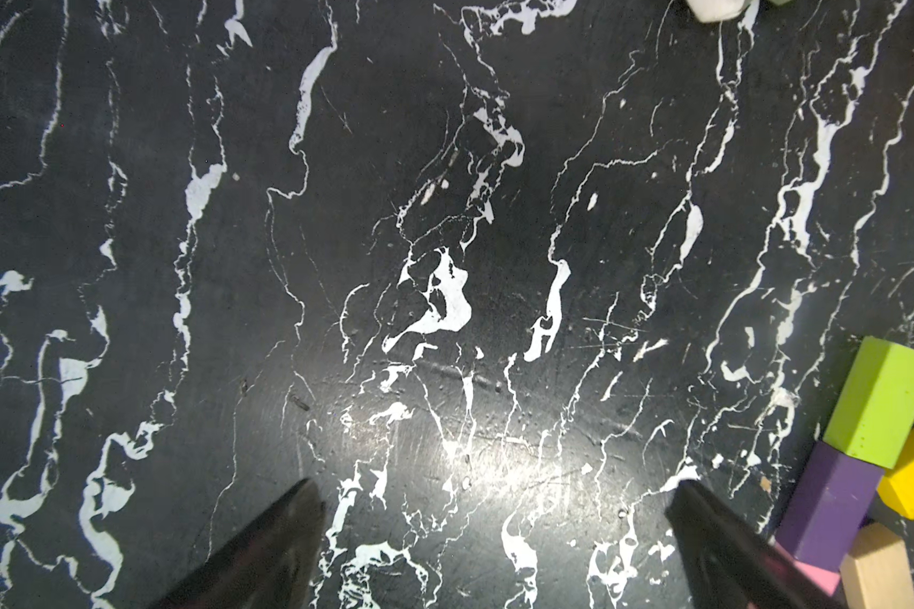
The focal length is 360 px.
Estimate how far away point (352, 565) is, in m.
0.20
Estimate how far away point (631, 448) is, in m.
0.20
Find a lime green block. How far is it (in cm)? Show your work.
Pixel: (889, 379)
Edge pixels: (857, 458), (903, 346)
Apparent size = sqrt((903 - 857)^2 + (458 - 346)^2) = 121 px
Actual size: about 6.0 cm
Depth = focal length * actual size / apparent size = 360 * 6.0 / 121 = 17.9 cm
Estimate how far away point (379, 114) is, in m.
0.17
